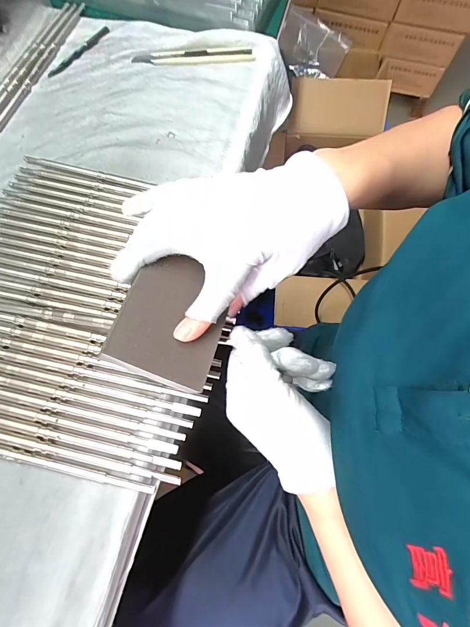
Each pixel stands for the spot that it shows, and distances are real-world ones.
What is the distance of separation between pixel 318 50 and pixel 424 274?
966mm

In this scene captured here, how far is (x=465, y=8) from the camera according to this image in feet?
3.337

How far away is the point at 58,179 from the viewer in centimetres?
34.1

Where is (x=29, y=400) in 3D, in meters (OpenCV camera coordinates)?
(-0.162, 0.068, 0.262)

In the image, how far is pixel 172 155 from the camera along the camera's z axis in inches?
14.13

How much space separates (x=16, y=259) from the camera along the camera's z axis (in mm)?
308

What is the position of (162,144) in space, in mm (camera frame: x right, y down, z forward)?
(-80, -185, 364)

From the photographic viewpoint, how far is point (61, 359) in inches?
10.80

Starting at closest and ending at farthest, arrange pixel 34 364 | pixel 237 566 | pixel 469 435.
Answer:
pixel 469 435
pixel 34 364
pixel 237 566

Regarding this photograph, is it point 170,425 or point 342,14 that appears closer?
point 170,425

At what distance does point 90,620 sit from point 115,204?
330mm

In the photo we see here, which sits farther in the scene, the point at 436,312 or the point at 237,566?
the point at 237,566

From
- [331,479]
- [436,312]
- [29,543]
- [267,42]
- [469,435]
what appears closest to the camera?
[469,435]

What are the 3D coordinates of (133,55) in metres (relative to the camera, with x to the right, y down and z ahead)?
(-0.124, -0.316, 0.407)

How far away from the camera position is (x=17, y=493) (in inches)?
9.63

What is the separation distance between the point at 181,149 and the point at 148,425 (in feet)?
0.940

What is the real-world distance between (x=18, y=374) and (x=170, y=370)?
0.145 m

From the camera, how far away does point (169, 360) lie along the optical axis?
215 millimetres

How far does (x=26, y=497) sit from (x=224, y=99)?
0.431 meters

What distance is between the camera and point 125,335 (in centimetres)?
20.7

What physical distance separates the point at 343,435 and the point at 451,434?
64 millimetres

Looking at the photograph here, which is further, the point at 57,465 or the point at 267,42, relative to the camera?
the point at 267,42

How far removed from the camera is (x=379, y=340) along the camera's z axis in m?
0.203
